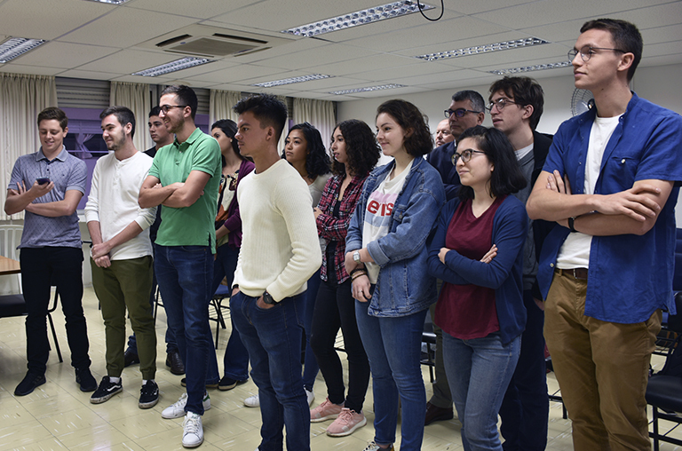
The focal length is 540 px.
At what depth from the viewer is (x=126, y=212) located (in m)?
3.15

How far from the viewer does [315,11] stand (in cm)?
415

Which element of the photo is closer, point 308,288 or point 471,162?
point 471,162

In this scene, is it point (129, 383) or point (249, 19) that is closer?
point (129, 383)

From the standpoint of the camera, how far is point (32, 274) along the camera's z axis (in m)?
3.40

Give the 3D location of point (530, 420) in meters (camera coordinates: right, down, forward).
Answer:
(0.76, 0.78, 2.17)

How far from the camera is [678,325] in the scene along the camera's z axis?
2641 millimetres

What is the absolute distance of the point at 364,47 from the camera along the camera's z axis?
5355mm

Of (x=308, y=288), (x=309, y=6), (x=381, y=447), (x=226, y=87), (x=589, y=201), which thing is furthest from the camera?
(x=226, y=87)

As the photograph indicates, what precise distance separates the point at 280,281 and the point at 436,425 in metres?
1.44

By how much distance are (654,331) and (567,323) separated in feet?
0.81

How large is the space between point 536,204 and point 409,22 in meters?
3.09

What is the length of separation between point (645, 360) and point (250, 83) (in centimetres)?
670

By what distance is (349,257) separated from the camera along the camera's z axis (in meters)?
2.31

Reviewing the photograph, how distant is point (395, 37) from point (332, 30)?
631mm

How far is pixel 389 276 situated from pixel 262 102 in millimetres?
864

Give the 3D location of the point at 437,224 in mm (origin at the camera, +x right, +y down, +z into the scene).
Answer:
(389, -5, 2186)

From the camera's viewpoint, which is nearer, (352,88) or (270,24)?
(270,24)

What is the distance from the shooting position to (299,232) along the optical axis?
79.9 inches

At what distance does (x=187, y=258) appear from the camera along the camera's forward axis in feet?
9.07

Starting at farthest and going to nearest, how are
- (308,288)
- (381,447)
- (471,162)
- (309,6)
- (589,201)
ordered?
(309,6) > (308,288) > (381,447) > (471,162) > (589,201)

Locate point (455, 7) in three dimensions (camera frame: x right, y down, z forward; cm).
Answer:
(85, -161, 400)

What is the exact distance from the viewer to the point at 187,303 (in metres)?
2.80
